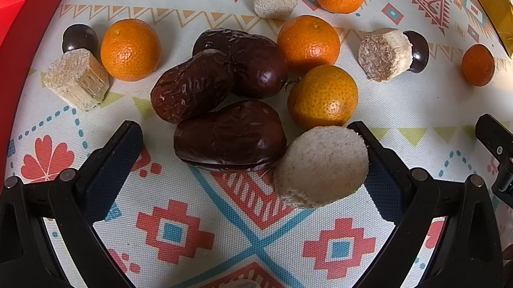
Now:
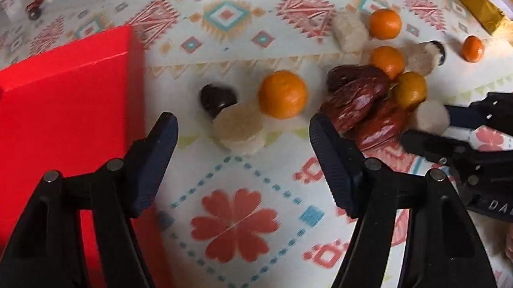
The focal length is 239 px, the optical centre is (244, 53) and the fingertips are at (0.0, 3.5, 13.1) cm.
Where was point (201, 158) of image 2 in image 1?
[51, 100]
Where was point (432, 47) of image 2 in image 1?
[401, 40]
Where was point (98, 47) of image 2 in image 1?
out of view
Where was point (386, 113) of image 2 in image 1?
[233, 120]
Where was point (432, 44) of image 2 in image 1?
[404, 36]
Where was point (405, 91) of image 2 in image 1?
[305, 94]
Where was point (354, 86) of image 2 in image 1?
[191, 60]
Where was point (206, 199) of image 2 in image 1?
[38, 141]
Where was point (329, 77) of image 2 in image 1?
[196, 42]
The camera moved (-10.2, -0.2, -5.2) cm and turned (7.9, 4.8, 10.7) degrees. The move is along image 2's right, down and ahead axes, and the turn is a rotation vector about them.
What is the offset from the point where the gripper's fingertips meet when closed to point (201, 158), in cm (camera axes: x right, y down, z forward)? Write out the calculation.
In image 1: (51, 100)
Lens distortion: too large to triangulate
Depth ≈ 15.5 cm
Right of the camera ≈ -3.0 cm
Down from the camera ≈ 7.4 cm
Offset = (right, down, depth) − fingertips = (-3.0, 7.4, 15.5) − (0.0, 3.5, 13.1) = (-3.0, 3.9, 2.4) cm
Is that point where the fingertips would close? no
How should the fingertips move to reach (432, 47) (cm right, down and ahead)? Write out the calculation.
In image 1: (401, 40)
Lens distortion: too large to triangulate
Depth ≈ 17.4 cm
Right of the camera ≈ 17.9 cm
Down from the camera ≈ -0.6 cm
Offset = (right, down, depth) − fingertips = (17.9, -0.6, 17.4) − (0.0, 3.5, 13.1) = (17.9, -4.1, 4.3) cm
Is that point where the fingertips would close? no
